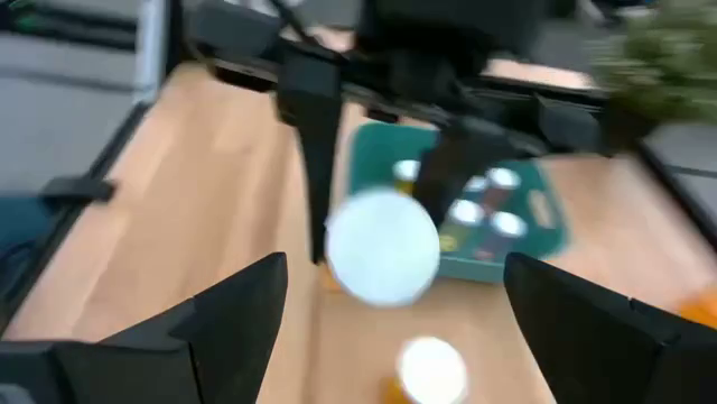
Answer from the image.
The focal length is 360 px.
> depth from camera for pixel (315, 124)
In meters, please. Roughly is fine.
I'd estimate 0.15 m.
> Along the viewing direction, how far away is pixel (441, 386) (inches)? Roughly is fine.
About 9 in from the camera.
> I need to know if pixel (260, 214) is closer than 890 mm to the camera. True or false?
true
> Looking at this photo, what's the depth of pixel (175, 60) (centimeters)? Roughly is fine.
Roughly 52 cm.
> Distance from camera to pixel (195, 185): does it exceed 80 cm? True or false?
false
